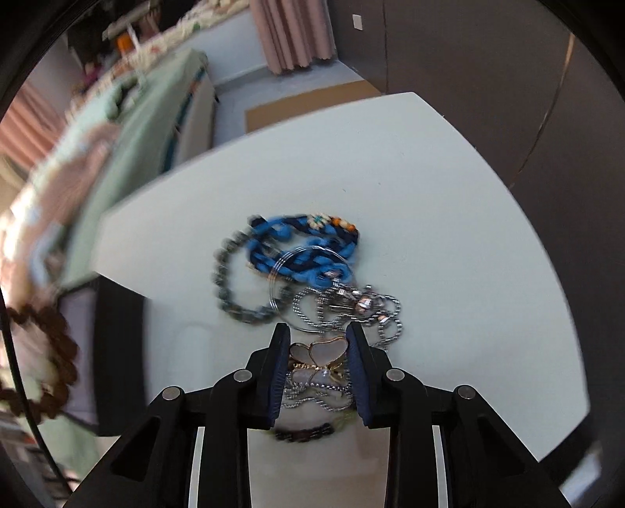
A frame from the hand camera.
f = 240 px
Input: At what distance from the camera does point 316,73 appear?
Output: 110.7 centimeters.
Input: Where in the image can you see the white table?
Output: 430,195
